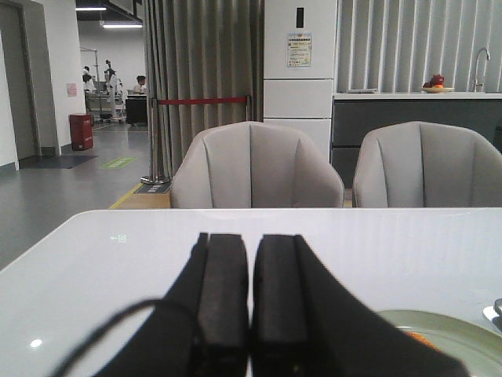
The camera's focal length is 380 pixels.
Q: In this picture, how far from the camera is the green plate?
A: roughly 40.0 cm
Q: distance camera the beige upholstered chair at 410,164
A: roughly 121.3 cm
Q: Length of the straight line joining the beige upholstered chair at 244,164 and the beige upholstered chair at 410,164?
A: roughly 52.2 cm
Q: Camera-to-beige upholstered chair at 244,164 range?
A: roughly 120.4 cm
